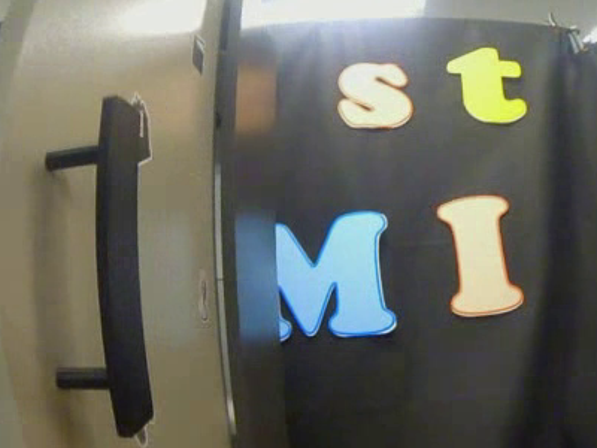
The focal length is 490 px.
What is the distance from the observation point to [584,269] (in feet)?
2.980

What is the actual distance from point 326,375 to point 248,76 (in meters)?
0.701

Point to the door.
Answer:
[105, 330]

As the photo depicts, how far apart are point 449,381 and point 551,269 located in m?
0.371

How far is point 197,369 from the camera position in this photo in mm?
383

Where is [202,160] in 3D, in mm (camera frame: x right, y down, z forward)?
(-94, -73, 460)

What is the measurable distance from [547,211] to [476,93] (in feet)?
1.359

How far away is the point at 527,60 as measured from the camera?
1.196m

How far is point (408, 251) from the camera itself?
1.037m

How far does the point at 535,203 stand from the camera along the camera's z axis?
3.366ft

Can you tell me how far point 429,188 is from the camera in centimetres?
108.6

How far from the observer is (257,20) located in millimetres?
645

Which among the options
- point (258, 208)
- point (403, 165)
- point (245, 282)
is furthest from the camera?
point (403, 165)

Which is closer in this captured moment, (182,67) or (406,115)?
(182,67)

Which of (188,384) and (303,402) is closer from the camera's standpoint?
(188,384)

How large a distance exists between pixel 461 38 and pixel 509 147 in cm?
45.2

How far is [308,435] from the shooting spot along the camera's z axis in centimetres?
92.6

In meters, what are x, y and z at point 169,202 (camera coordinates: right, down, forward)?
(-0.098, -0.022, 0.357)
